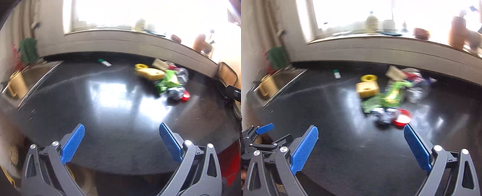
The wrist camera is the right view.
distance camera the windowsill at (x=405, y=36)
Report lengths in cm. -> approximately 38.7 cm
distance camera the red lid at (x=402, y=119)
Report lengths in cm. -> approximately 30.3 cm
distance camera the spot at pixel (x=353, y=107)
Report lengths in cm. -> approximately 36.7 cm
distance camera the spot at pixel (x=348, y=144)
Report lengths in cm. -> approximately 26.8 cm
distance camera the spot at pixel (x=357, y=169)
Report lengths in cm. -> approximately 21.5 cm
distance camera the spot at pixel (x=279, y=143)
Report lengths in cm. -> approximately 14.9 cm
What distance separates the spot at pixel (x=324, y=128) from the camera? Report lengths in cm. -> approximately 31.4 cm
